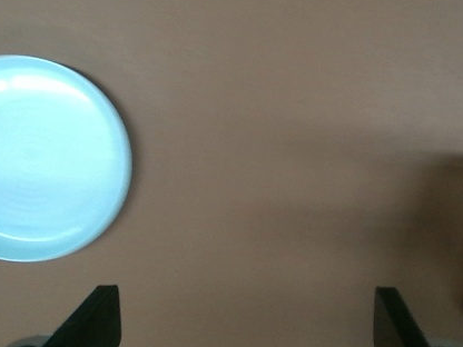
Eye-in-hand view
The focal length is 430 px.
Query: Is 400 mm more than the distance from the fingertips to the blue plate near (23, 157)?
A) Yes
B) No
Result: A
